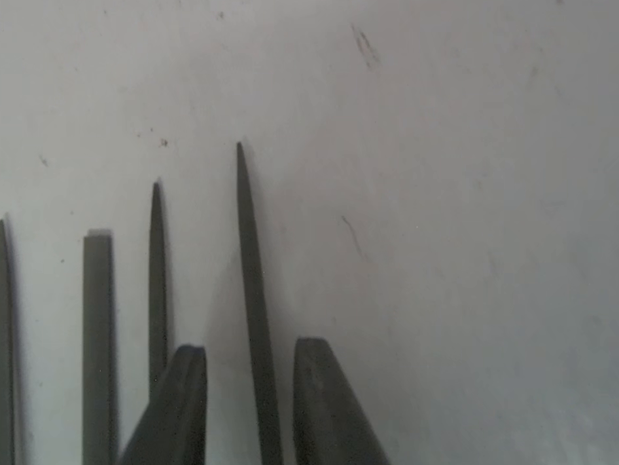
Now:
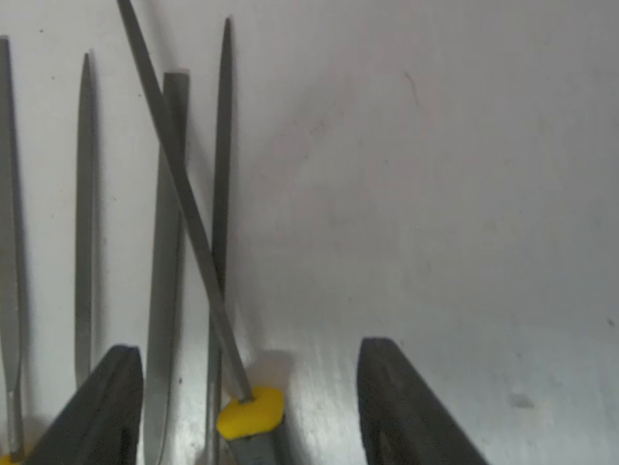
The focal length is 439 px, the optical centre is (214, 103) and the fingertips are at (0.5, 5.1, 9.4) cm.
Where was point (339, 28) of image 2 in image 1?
[269, 173]
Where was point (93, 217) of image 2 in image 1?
[15, 412]
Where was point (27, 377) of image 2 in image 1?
out of view
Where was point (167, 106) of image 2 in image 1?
[91, 276]
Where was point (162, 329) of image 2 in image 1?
out of view
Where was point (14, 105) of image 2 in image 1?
out of view
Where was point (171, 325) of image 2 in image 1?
out of view
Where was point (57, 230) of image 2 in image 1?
out of view
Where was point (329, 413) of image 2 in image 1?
out of view
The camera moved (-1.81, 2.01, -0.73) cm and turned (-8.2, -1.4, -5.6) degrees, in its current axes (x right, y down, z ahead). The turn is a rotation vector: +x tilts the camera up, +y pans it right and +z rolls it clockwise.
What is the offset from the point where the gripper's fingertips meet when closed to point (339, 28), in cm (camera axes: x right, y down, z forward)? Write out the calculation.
Same point in image 1: (269, 173)
Lens distortion: small, but non-square pixels can throw off triangulation
Depth by eye ~ 11.4 cm
Right of the camera ~ 3.2 cm
Down from the camera ~ -1.8 cm
Offset = (right, down, depth) - fingertips = (3.2, -1.8, 11.4) - (0.5, 5.1, 9.4) = (2.7, -6.9, 2.0) cm
Would closing now pinch that exact spot? no
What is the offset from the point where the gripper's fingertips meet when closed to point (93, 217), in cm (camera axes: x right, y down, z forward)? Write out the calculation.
Same point in image 1: (15, 412)
Lens distortion: small, but non-square pixels can throw off triangulation
Depth by eye ~ 12.9 cm
Right of the camera ~ -3.6 cm
Down from the camera ~ 3.1 cm
Offset = (right, down, depth) - fingertips = (-3.6, 3.1, 12.9) - (0.5, 5.1, 9.4) = (-4.1, -2.0, 3.5) cm
Would closing now pinch that exact spot? no
